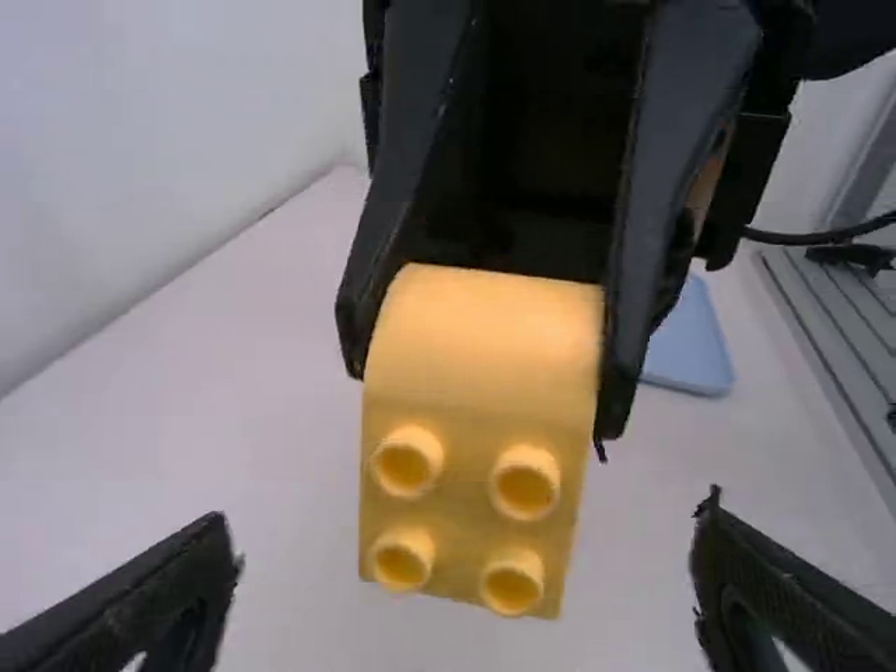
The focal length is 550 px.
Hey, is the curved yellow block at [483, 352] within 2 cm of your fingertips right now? no
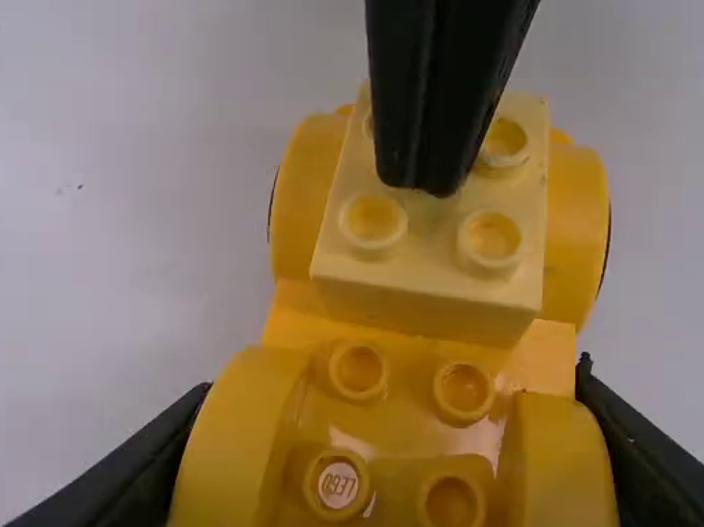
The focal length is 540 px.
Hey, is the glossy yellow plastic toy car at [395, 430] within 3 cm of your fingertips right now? yes
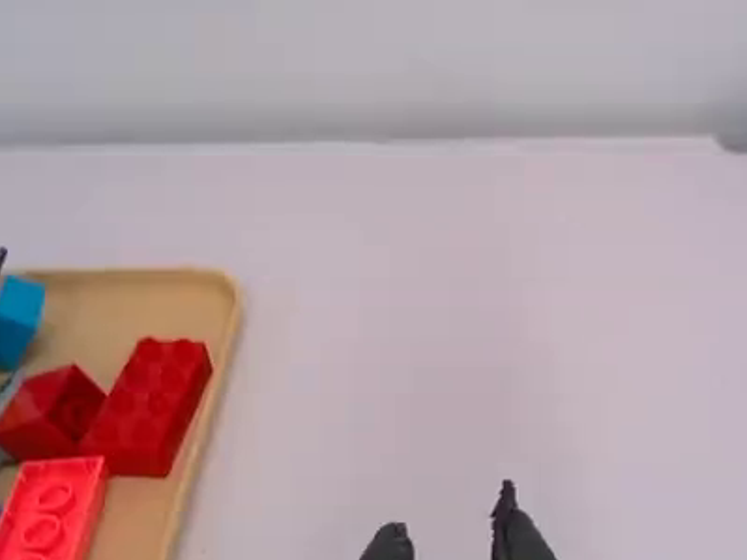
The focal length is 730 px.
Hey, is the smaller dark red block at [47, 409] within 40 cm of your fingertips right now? yes
